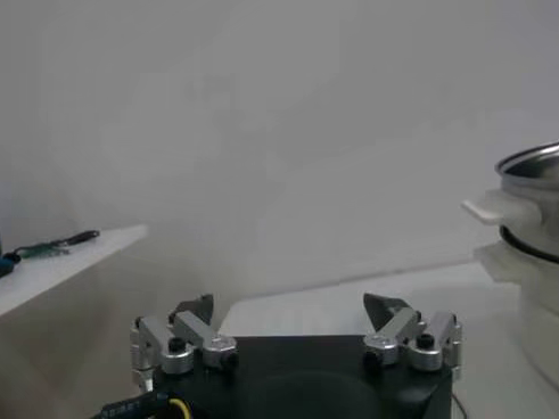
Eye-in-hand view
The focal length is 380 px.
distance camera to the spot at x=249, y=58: 69 cm
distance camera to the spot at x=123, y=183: 77 cm
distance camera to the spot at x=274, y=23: 67 cm
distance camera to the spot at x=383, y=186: 70 cm
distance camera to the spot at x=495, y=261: 38 cm
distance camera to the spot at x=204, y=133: 73 cm
